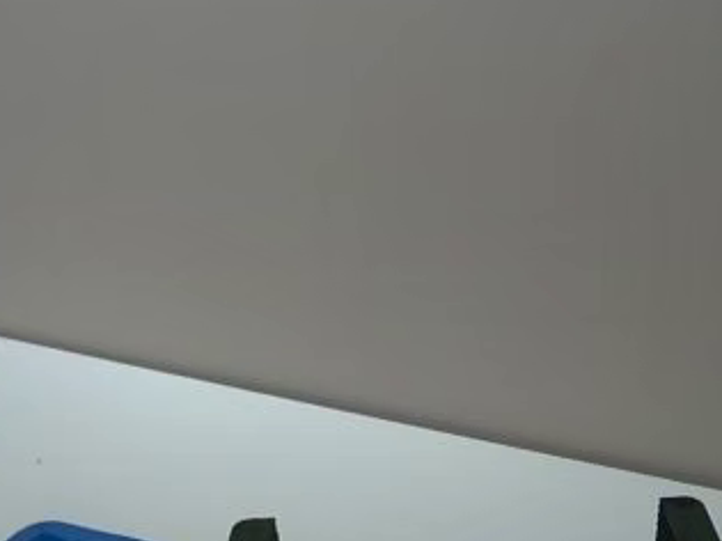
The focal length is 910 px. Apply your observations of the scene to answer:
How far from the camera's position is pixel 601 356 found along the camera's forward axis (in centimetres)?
57.6

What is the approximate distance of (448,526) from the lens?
539mm

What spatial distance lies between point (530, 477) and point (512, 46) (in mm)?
275

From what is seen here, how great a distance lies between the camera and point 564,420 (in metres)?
0.605

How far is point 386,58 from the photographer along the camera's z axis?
0.577 m

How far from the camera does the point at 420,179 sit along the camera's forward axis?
0.593m

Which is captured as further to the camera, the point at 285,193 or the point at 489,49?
the point at 285,193

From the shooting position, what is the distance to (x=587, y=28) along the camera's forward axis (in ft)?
1.685

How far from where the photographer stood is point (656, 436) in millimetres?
577

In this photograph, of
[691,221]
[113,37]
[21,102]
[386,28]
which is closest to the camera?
[691,221]

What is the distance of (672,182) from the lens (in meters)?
0.519

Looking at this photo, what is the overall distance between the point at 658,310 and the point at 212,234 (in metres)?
0.330

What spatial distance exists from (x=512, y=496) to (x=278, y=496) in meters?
0.148

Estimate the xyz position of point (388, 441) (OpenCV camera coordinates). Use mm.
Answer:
(20, 120, 632)

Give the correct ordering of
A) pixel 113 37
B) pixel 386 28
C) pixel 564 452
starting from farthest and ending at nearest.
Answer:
pixel 113 37, pixel 564 452, pixel 386 28

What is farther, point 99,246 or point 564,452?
point 99,246

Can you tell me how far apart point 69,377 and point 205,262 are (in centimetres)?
14.8

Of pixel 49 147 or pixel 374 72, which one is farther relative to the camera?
pixel 49 147

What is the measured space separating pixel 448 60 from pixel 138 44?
23.5 centimetres

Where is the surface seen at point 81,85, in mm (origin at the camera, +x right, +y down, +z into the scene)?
(-205, -136, 694)

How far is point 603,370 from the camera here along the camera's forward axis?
0.579 metres

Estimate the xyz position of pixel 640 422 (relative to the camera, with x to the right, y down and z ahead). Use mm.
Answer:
(185, 101, 579)

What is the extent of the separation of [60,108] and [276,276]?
0.212 m
